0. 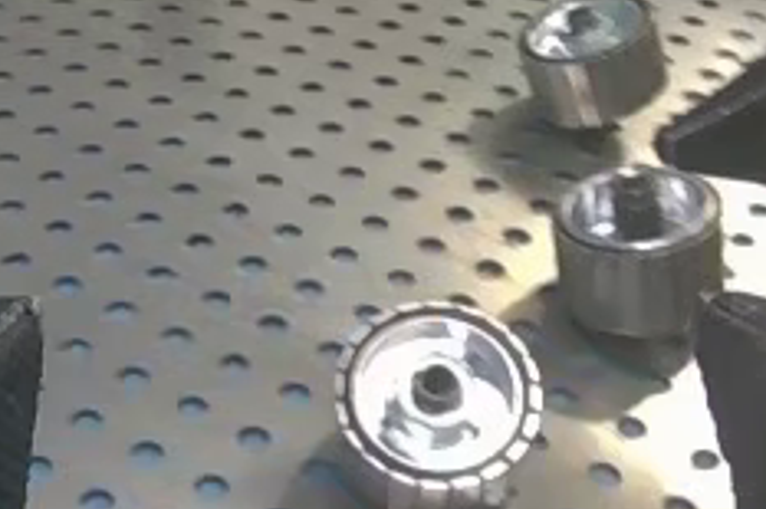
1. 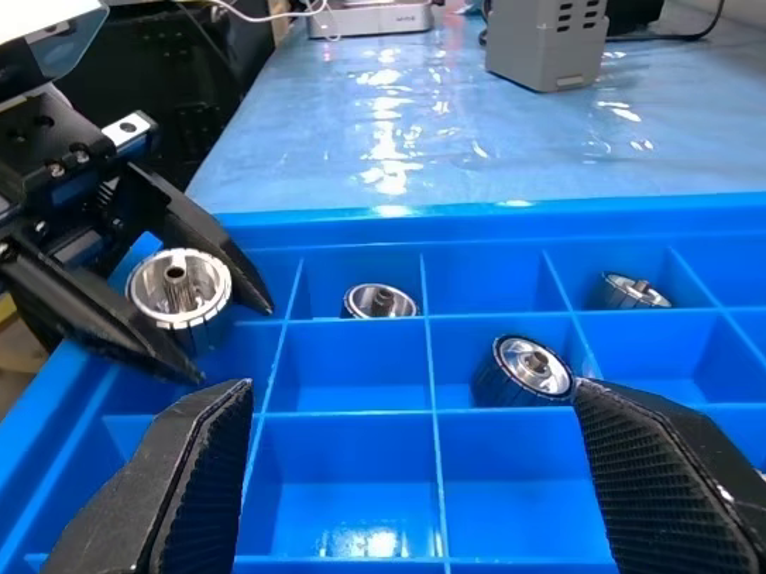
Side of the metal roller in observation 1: left.
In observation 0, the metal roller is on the right.
